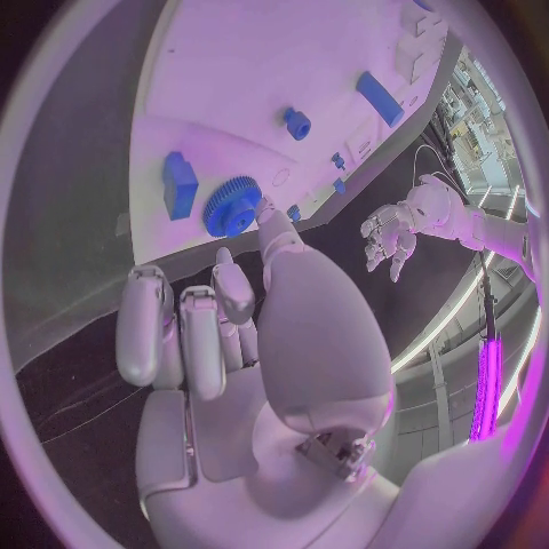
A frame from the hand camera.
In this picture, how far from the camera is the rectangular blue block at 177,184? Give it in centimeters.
It's 6.0 cm away.
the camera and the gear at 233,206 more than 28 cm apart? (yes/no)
no
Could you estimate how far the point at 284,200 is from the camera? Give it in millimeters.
It's roughly 214 mm from the lens.
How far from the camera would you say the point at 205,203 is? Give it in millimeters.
About 118 mm from the camera.
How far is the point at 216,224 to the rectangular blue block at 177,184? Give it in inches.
It's about 2.8 in.
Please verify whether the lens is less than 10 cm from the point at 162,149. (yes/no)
yes
